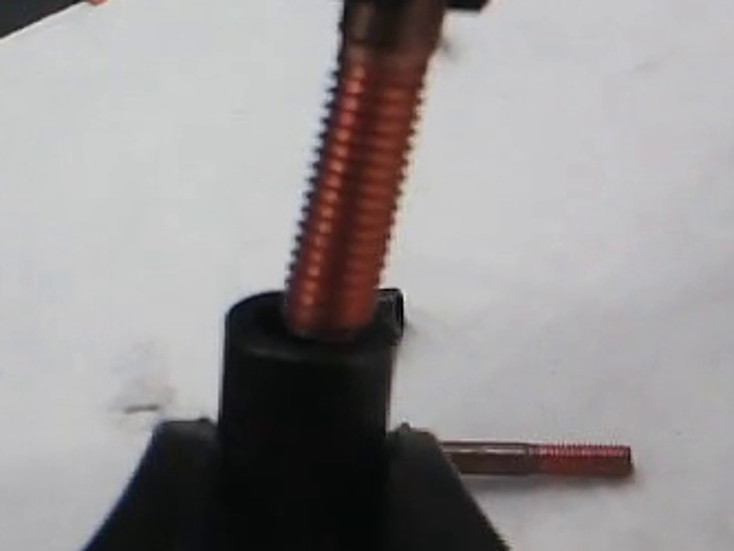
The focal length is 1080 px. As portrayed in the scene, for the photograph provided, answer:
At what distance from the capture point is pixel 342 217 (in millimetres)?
99

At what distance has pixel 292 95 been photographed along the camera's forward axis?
490 millimetres

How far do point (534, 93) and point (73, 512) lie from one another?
0.24m

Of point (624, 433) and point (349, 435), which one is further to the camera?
point (624, 433)

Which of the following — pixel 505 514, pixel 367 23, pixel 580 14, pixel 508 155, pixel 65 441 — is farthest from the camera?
pixel 580 14

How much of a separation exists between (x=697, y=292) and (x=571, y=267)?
41 mm

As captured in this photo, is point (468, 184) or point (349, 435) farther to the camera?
point (468, 184)

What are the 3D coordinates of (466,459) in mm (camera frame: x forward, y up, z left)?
(325, -54, -29)

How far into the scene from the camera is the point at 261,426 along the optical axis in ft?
0.35

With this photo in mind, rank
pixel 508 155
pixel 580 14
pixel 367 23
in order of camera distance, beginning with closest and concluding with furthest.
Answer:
pixel 367 23 → pixel 508 155 → pixel 580 14

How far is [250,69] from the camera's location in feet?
1.69

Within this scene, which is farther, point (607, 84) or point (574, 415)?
point (607, 84)

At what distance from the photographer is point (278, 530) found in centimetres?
10.8

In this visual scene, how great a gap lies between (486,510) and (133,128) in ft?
0.89

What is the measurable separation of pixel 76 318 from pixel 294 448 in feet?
1.08

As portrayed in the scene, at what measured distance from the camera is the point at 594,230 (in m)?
0.39

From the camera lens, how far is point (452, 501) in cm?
10.2

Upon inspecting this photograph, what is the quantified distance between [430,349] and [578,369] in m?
0.05

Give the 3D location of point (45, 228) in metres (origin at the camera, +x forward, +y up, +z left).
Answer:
(0.463, 0.021, 0.140)

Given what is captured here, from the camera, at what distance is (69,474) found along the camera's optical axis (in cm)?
36.2

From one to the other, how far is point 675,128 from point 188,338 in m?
0.20

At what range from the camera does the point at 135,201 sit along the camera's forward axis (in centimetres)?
46.1

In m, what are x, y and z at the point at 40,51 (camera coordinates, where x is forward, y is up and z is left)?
(0.580, 0.123, 0.179)
